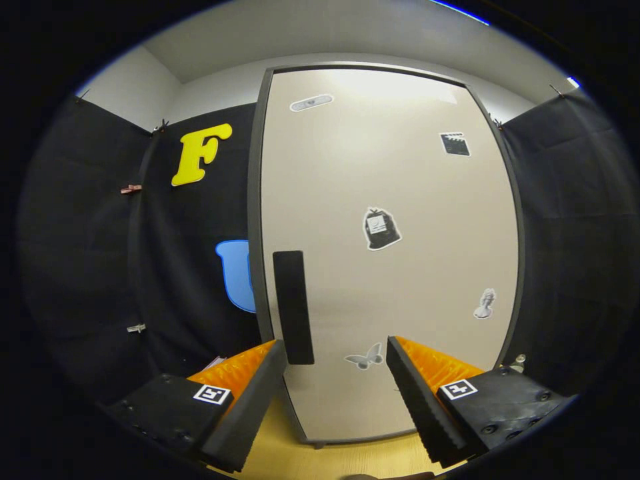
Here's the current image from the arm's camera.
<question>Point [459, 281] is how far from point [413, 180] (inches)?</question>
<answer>5.9</answer>
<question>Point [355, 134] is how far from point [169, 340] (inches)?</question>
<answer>39.4</answer>
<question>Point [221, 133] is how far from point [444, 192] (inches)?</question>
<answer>33.0</answer>
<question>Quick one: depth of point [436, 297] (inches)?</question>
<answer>8.8</answer>
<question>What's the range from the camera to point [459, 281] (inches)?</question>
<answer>8.7</answer>
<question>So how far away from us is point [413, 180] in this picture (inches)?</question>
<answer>9.0</answer>
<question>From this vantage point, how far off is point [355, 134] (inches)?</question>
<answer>9.4</answer>
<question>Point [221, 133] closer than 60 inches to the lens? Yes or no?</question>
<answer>Yes.</answer>
